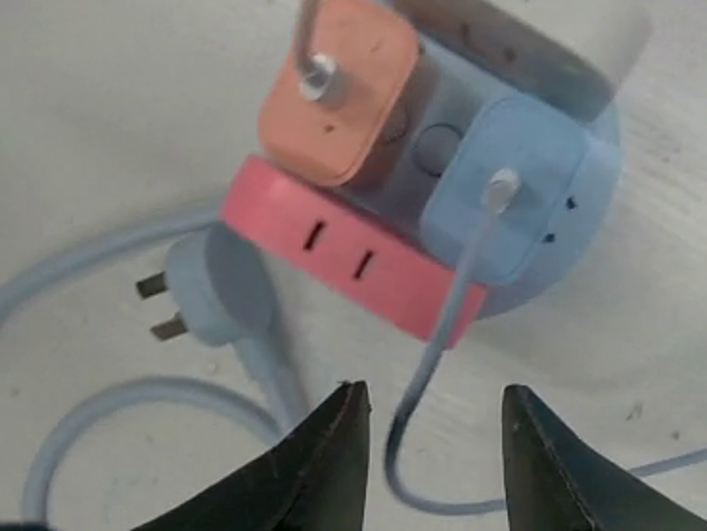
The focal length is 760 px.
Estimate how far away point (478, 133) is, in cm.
17.1
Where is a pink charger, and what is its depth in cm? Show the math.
Pixel: (296, 223)
Opposite edges: (233, 185), (441, 304)
Apparent size = sqrt((441 - 233)^2 + (304 - 185)^2) = 240 px
Physical size ≈ 5.4 cm
Distance from the camera = focal length * physical size / apparent size = 760 * 5.4 / 240 = 17.1 cm
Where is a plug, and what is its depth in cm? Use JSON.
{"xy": [338, 138], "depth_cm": 17.5}
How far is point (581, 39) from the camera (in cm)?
15.2
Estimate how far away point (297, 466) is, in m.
0.099
